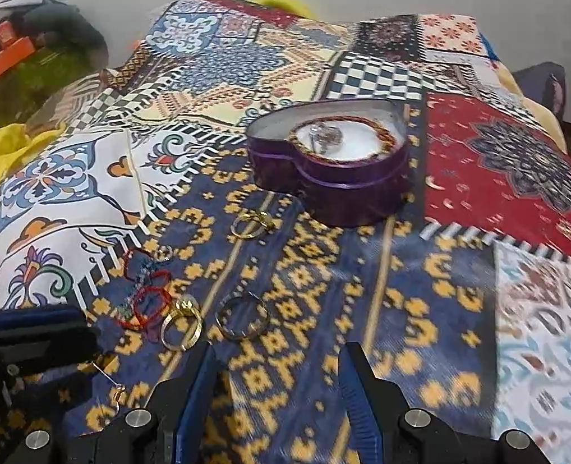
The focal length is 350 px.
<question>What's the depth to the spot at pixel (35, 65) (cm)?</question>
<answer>115.5</answer>
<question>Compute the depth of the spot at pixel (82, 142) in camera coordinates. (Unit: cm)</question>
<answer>24.7</answer>
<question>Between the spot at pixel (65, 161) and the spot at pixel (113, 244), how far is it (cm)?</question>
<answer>10.5</answer>
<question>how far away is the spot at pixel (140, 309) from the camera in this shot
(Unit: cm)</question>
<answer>14.9</answer>
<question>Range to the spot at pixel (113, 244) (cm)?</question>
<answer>17.5</answer>
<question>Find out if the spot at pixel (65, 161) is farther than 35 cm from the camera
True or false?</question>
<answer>False.</answer>
